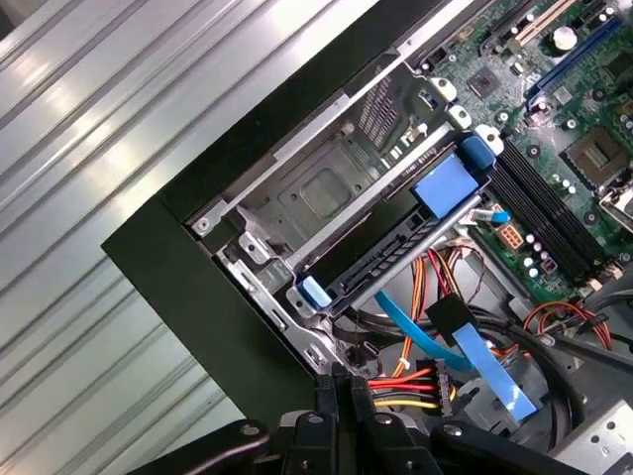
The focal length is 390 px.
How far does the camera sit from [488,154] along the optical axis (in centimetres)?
18.5

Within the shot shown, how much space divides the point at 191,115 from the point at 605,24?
0.37m

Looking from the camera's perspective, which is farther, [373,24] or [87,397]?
[87,397]

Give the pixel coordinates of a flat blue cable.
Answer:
[426, 341]

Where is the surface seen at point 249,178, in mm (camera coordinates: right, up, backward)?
(-31, 28, -182)

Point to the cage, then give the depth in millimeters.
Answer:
(317, 192), 346 millimeters

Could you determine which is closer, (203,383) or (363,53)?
(363,53)

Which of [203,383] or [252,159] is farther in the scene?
[203,383]

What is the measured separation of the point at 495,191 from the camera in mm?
329

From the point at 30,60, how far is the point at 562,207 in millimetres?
487

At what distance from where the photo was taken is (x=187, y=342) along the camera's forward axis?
17.6 centimetres

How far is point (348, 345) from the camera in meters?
0.29

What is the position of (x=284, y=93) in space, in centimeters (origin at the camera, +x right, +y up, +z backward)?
(-1.4, 6.5, -17.8)

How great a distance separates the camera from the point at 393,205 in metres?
0.20

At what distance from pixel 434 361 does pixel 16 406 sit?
15.12 inches

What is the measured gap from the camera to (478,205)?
0.33 meters

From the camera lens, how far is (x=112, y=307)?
13.94 inches

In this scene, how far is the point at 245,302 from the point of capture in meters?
0.18

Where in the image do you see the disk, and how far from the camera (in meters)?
(374, 259), 0.197 meters
